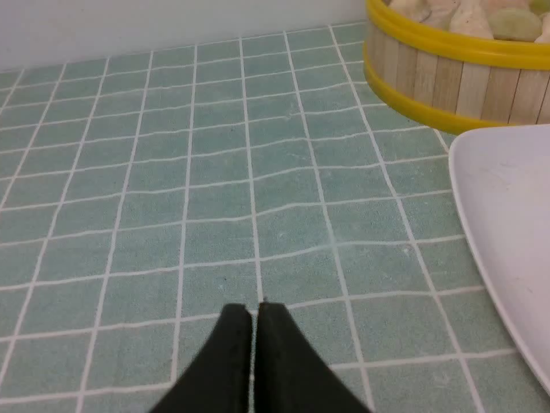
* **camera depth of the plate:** 0.302 metres
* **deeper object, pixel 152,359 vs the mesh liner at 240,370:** no mesh liner visible
